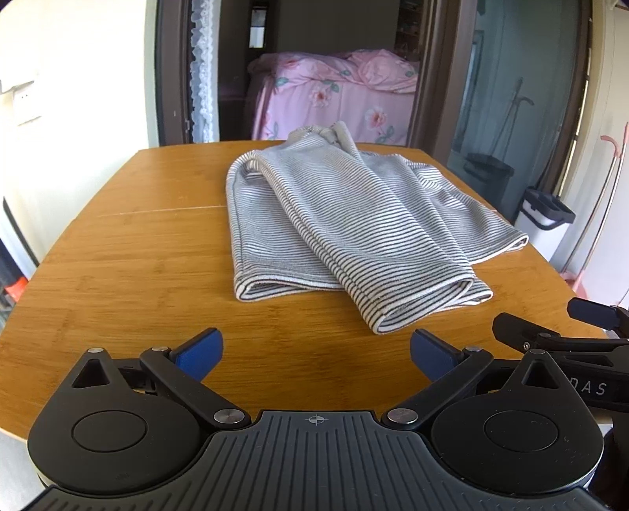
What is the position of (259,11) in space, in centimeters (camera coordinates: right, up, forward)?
(-89.9, 385.0, 332.4)

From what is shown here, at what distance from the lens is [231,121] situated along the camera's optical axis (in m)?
2.602

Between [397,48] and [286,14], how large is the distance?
137.9 centimetres

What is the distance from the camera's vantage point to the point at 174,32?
19.27 inches

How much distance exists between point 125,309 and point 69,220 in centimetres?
72.6

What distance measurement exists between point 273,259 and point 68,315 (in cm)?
18.3

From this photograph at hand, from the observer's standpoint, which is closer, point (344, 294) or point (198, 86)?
point (344, 294)

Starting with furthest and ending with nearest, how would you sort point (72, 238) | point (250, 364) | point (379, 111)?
point (379, 111), point (72, 238), point (250, 364)

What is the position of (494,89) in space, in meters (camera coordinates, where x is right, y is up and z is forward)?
(0.996, 0.940, 1.219)

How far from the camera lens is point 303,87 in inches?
45.60

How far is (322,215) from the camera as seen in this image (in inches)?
10.23

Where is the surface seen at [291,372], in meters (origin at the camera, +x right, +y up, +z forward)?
(-0.015, -0.067, 0.161)

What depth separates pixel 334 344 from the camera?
180mm

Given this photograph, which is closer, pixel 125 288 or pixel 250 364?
pixel 250 364

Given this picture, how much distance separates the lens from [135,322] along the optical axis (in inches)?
6.98

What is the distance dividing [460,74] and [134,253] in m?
0.944

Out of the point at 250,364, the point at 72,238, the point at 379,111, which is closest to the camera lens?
the point at 250,364

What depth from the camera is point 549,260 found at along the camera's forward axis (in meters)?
0.965

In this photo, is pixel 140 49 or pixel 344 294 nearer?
pixel 344 294

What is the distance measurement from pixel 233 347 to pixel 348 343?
0.073 m

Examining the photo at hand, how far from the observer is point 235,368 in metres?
0.160

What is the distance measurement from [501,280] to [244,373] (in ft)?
0.794

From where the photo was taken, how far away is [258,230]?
25.9cm
